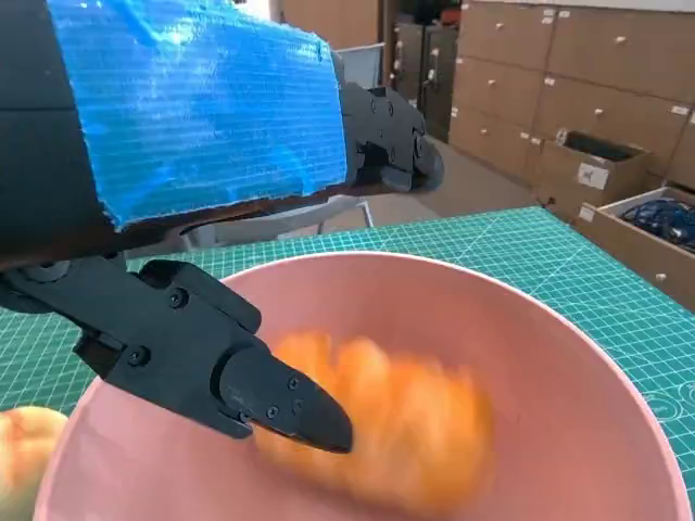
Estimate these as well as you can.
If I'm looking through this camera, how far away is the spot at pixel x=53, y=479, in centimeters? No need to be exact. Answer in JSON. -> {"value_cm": 12}
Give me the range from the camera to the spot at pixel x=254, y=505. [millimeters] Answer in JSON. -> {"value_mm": 189}
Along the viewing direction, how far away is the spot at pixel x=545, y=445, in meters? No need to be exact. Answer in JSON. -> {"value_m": 0.18}
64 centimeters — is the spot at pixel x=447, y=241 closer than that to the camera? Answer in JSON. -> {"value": true}
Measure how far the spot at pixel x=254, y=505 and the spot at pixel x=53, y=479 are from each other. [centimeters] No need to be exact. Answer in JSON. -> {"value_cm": 9}
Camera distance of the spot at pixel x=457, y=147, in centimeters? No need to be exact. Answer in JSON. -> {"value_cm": 249}
